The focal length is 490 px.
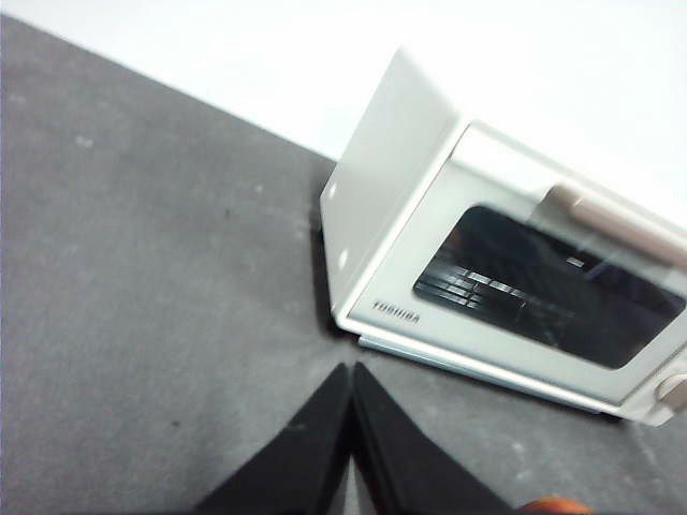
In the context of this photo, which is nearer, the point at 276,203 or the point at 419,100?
the point at 419,100

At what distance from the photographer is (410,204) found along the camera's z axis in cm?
32.4

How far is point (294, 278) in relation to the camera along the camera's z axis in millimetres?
450

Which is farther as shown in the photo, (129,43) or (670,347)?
(129,43)

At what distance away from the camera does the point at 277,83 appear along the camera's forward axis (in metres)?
0.687

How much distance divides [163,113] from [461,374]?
46.5cm

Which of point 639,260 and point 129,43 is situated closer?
point 639,260

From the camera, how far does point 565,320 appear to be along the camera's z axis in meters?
0.401

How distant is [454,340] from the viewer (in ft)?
1.313

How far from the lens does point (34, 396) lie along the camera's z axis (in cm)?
25.2

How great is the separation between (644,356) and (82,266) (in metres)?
0.463

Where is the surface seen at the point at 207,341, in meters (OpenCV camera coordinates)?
(-0.100, 0.058, 0.338)

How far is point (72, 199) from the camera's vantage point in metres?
0.391

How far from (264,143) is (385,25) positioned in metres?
0.229

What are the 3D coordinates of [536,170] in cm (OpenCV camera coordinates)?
(11.8, -5.7, 31.3)

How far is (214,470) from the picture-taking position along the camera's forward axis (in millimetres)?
266

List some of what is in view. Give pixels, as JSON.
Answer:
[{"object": "apple", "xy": [546, 504]}]

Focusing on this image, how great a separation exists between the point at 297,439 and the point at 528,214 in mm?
289
